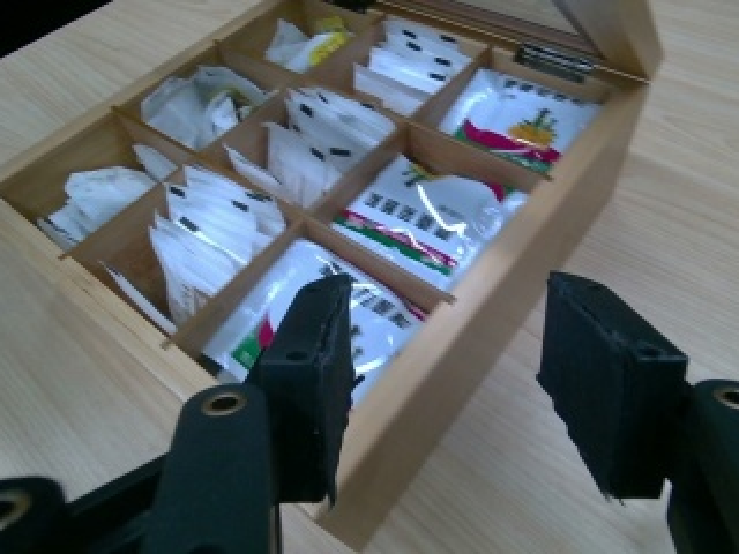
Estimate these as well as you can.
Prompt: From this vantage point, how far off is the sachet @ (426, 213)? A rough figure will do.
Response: 20 cm

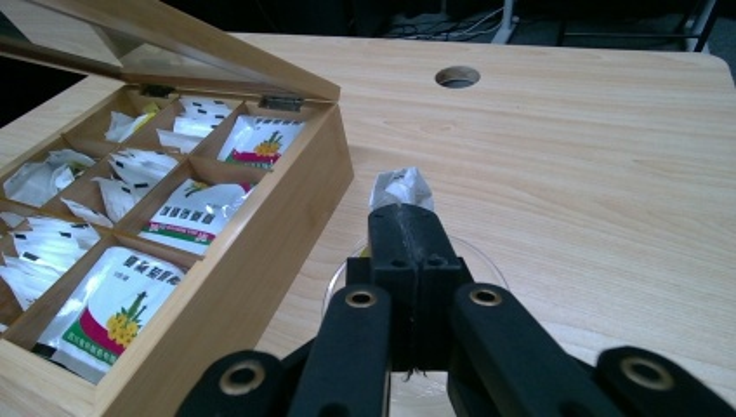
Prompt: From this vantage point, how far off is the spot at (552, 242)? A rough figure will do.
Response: 26 cm

